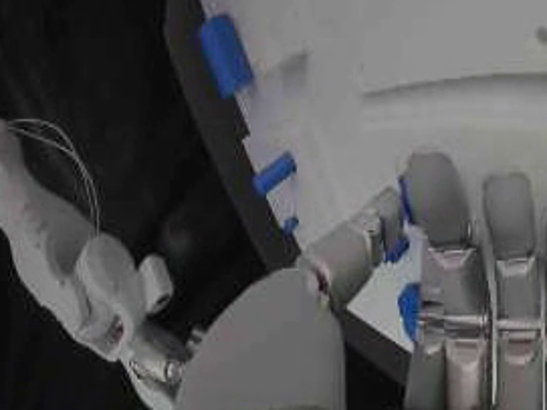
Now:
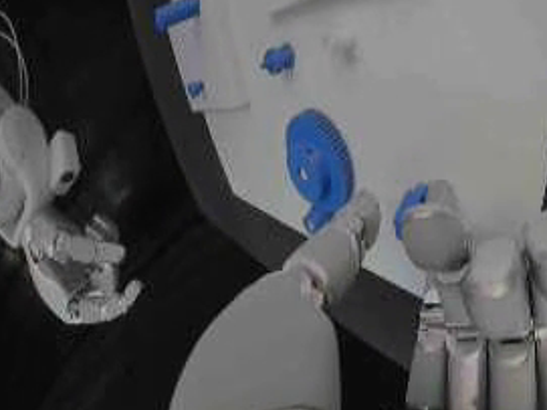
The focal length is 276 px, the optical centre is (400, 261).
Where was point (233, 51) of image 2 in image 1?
[334, 209]
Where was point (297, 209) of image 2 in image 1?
[397, 329]
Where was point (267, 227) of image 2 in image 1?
[356, 322]
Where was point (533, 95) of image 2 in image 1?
out of view
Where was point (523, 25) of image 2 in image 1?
out of view
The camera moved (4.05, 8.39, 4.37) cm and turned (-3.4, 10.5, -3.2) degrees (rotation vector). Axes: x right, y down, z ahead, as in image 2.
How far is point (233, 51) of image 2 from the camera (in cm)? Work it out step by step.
In image 1: (334, 209)
Lens distortion: too large to triangulate
Depth by eye ≈ 17.7 cm
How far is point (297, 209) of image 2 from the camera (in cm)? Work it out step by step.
In image 1: (397, 329)
Lens distortion: too large to triangulate
Depth by eye ≈ 26.3 cm
